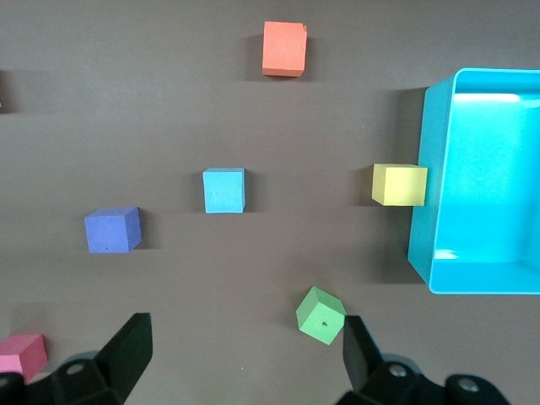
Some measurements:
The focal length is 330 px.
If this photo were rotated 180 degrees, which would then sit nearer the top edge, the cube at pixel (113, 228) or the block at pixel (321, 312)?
the block
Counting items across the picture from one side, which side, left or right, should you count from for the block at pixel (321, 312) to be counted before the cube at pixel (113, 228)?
right
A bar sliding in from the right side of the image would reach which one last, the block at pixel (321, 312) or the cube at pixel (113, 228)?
the cube
